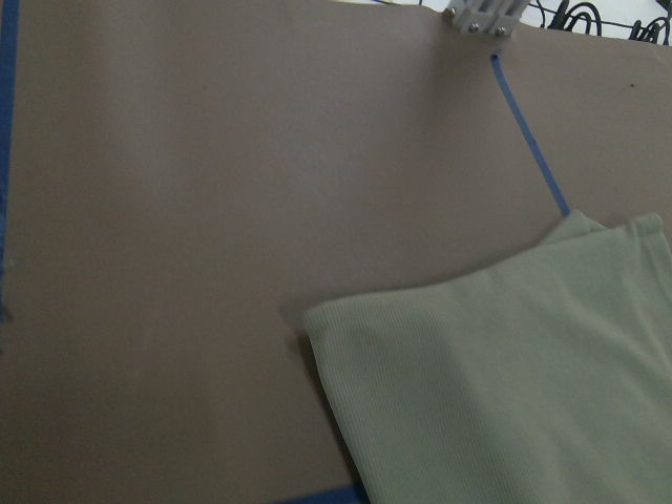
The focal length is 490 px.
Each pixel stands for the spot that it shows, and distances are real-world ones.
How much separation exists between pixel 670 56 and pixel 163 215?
63.8 cm

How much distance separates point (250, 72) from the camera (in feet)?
1.197

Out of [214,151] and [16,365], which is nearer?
[16,365]

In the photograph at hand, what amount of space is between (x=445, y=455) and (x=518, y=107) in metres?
0.322

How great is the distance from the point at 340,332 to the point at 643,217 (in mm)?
309

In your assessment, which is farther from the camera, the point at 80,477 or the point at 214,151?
the point at 214,151

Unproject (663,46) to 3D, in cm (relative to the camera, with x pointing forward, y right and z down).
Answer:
(60.4, 40.7, -25.9)

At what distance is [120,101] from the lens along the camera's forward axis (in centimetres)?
31.7

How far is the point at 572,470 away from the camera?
288mm

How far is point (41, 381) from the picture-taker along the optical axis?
0.751 feet

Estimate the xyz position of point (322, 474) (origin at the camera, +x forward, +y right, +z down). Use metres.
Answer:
(0.247, -0.007, 0.111)

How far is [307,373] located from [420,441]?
0.072 metres

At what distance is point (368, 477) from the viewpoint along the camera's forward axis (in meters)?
0.249

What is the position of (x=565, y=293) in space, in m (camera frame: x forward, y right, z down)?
(0.353, 0.166, 0.028)

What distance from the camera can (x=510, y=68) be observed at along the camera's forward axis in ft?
1.554

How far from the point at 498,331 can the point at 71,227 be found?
0.264 metres

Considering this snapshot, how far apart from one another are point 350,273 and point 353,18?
0.842 feet

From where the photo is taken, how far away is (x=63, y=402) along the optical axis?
8.95 inches

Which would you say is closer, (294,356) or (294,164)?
(294,356)

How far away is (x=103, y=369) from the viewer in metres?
0.239

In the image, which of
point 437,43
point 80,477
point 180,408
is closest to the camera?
point 80,477

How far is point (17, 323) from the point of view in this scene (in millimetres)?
237

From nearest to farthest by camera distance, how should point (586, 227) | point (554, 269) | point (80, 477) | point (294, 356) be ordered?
1. point (80, 477)
2. point (294, 356)
3. point (554, 269)
4. point (586, 227)
